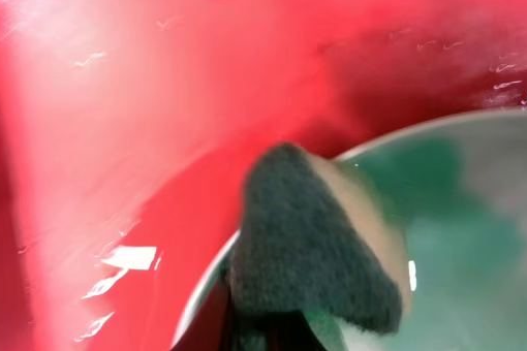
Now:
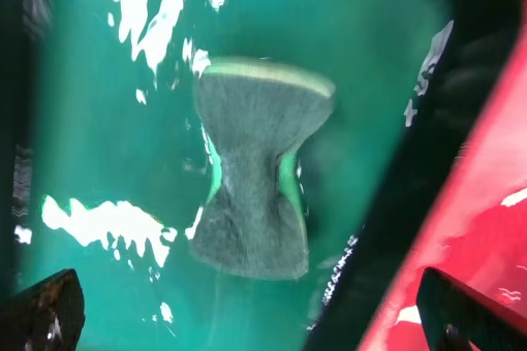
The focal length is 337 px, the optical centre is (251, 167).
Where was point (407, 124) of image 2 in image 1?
out of view
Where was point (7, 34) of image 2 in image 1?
out of view
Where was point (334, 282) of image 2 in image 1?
out of view
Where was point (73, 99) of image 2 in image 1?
out of view
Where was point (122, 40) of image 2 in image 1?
out of view
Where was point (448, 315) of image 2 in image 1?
on the gripper
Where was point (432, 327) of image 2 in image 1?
on the gripper
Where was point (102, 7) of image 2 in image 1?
out of view
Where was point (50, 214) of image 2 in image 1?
out of view
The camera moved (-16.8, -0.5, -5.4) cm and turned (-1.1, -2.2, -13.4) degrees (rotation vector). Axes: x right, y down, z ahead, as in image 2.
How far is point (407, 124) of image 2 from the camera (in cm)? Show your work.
Match in image 1: out of view, so can't triangulate
Depth by eye ~ 15.3 cm
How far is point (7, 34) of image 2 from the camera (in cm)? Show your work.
Match in image 1: out of view, so can't triangulate
Depth by eye ~ 14.1 cm
